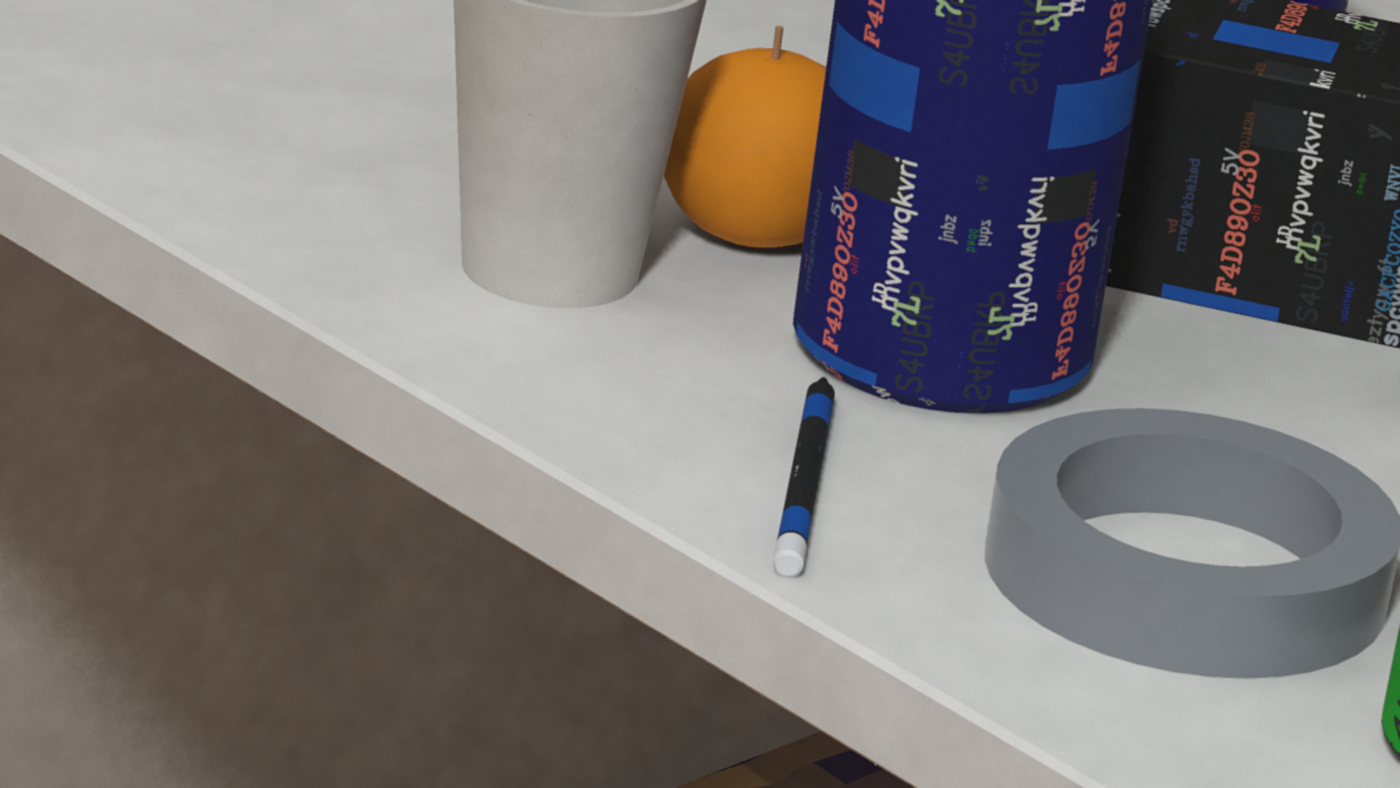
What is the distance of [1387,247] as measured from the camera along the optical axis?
1.339m

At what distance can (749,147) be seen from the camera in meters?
1.331

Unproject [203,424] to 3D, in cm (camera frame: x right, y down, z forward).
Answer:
(-21.6, 1.3, 195.9)

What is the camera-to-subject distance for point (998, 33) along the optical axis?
4.002 feet

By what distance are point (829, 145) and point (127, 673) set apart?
0.801 metres

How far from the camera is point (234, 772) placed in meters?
2.060

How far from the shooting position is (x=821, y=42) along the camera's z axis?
5.025 feet

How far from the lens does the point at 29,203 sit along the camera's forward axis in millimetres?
1367

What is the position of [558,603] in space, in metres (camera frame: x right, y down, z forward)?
(-0.068, 0.101, 2.176)

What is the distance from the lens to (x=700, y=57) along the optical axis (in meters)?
1.506

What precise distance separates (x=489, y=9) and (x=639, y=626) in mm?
984

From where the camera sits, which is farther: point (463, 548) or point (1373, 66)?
point (463, 548)

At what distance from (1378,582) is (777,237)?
25.7 cm

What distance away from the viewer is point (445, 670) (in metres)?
2.136

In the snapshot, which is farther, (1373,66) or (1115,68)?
(1373,66)

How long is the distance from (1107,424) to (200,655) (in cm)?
86.7

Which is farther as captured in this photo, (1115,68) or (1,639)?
(1,639)
